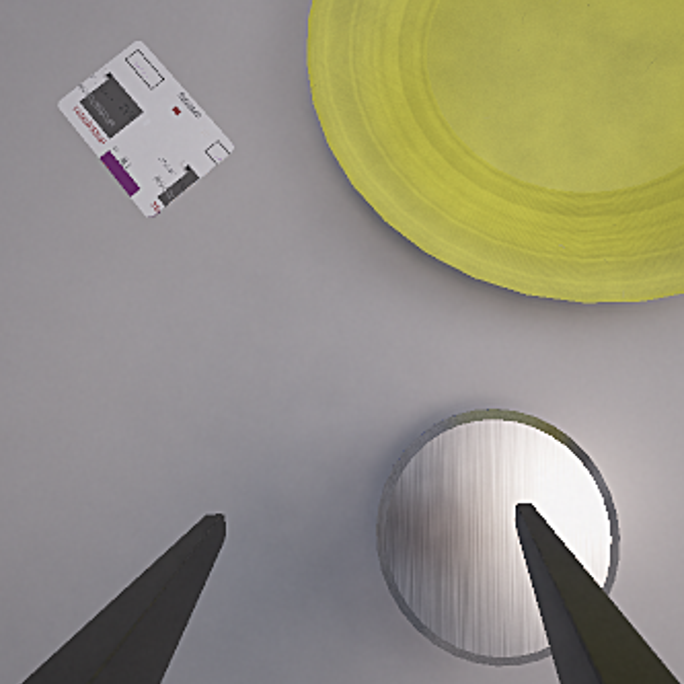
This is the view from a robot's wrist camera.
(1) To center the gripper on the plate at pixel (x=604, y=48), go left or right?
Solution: I'm going with right.
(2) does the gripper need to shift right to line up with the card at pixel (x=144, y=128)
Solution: nope
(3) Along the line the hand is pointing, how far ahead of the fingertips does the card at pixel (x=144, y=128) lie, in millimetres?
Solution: Estimated 180 mm.
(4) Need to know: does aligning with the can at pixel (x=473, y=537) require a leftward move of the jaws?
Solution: nope
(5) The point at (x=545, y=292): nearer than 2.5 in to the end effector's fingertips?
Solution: nope
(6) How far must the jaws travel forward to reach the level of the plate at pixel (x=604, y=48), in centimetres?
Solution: The plate at pixel (x=604, y=48) is 16.5 cm ahead.
